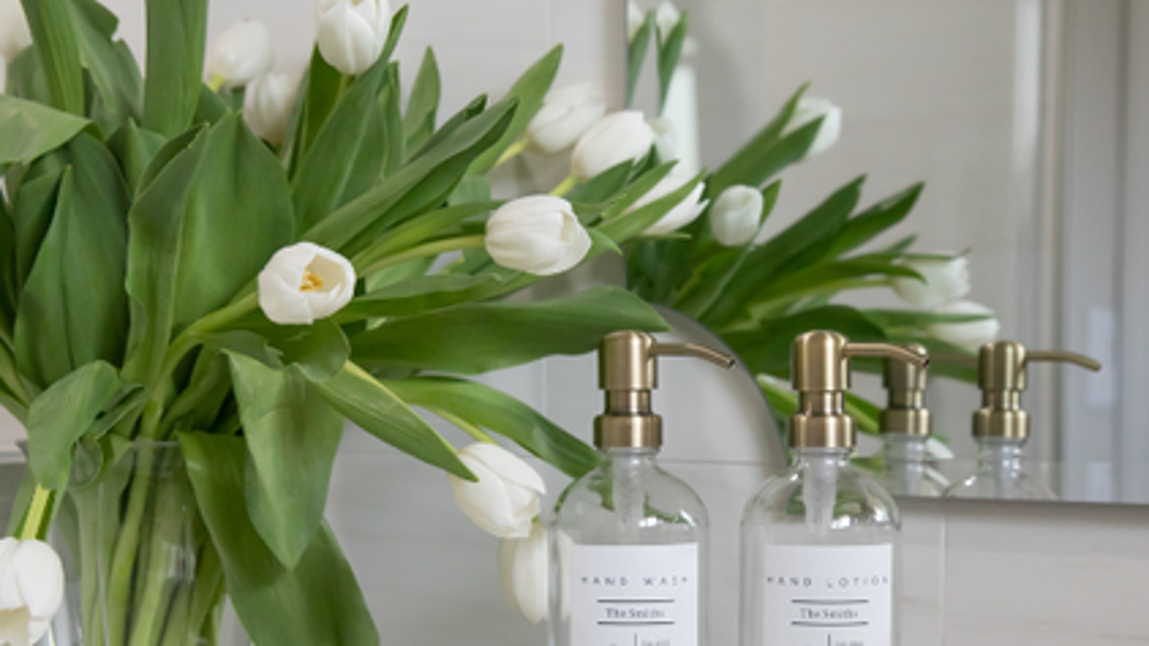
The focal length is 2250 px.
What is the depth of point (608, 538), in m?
1.07
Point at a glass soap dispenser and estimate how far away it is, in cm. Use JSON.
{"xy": [627, 598], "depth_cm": 103.4}
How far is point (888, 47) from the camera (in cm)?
114.6
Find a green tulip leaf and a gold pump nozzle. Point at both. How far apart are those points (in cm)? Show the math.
Green tulip leaf: pixel (505, 333), depth ≈ 110.3 cm
Gold pump nozzle: pixel (834, 385), depth ≈ 103.2 cm
Difference across the image ≈ 15.6 cm
Depth difference = 110.3 − 103.2 = 7.1 cm
Total distance = √(difference across the image² + depth difference²) = √(15.6² + 7.1²) = 17.1 cm
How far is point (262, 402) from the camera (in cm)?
100.8
